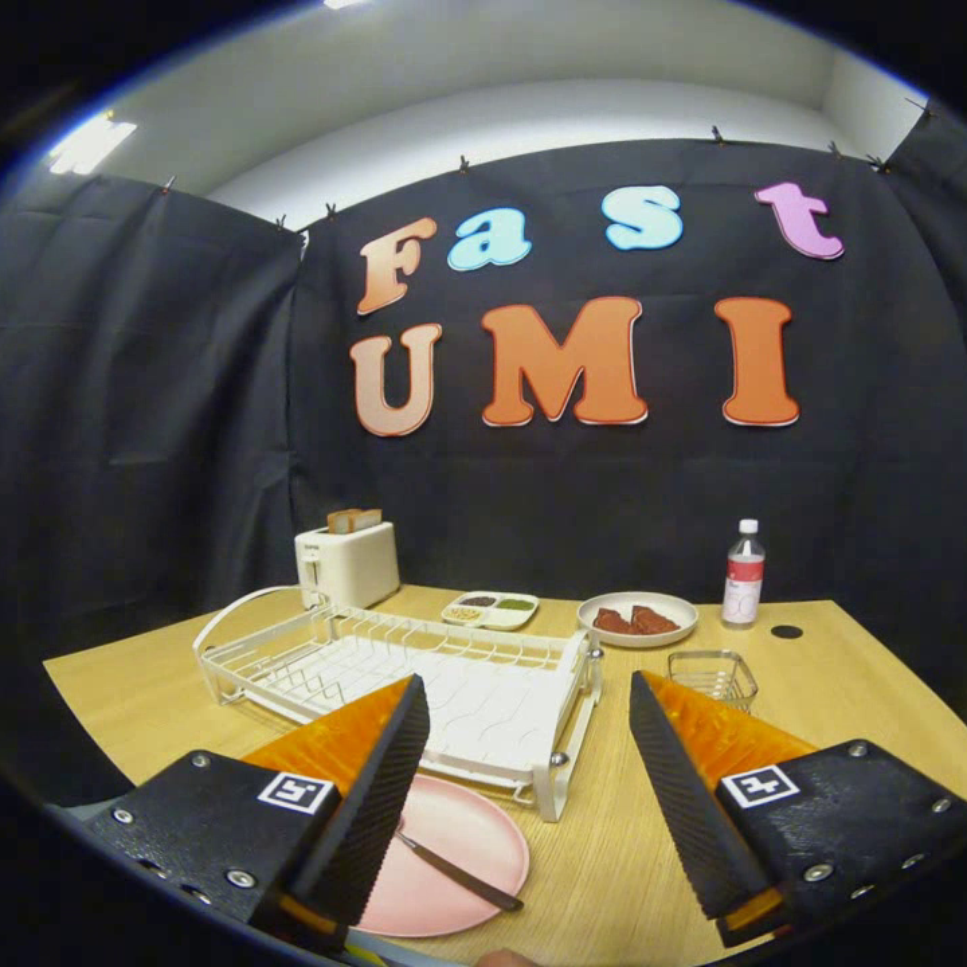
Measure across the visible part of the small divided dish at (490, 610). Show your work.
Actual size ≈ 16.1 cm
Edges: (445, 608), (535, 614)
Size in the image = sqrt((535 - 445)^2 + (614 - 608)^2) = 90 px
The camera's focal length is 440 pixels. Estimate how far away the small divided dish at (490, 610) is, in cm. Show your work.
Depth = focal length * actual size / size in the image = 440 * 16.1 / 90 = 78.7 cm
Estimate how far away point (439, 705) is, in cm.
43.1
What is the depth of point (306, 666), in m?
0.505
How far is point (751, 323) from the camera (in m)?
0.708
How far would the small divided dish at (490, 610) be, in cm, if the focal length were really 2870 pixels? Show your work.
Depth = focal length * actual size / size in the image = 2870 * 16.1 / 90 = 513.4 cm
